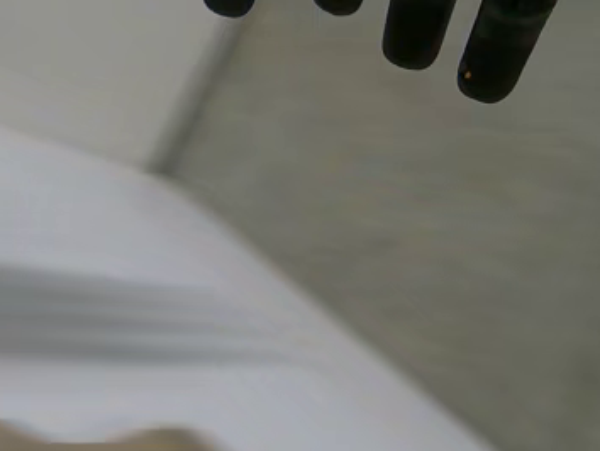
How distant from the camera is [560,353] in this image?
626mm

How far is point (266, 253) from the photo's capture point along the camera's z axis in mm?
820

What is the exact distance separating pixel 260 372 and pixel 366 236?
0.868 feet

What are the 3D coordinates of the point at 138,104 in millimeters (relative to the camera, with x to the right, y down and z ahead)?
(-216, -162, 876)

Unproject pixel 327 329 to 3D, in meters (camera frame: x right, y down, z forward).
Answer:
(0.028, 0.110, 0.714)

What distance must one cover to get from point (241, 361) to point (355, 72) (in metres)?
0.41

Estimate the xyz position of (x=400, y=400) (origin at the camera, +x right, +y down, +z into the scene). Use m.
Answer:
(0.092, 0.164, 0.636)

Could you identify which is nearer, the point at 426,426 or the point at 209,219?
the point at 426,426

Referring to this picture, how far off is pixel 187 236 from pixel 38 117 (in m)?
0.24

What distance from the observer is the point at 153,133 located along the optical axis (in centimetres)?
91.5

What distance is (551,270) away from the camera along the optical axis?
2.106 ft

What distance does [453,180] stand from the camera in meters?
0.71

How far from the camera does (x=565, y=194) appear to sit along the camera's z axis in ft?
2.12

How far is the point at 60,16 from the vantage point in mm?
750

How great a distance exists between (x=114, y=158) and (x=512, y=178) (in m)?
0.50

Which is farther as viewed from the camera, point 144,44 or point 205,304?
point 144,44

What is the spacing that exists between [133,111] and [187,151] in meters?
0.10

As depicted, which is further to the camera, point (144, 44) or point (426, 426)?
point (144, 44)

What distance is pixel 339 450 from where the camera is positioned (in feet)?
1.60

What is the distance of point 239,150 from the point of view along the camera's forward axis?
872 mm

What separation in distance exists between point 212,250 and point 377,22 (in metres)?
0.32
